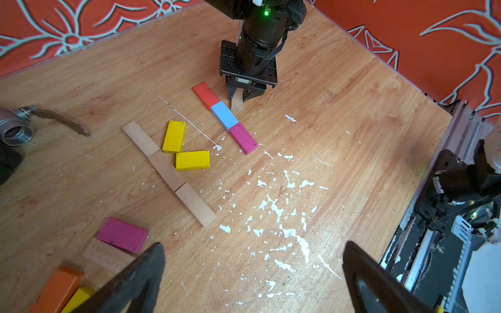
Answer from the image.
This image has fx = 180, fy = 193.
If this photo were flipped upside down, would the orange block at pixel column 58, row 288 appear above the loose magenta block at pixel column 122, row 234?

yes

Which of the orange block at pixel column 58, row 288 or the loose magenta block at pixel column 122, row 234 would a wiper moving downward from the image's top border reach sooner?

the loose magenta block

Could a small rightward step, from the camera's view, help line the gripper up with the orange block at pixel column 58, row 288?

no

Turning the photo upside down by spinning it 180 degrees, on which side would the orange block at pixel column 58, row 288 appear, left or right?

right

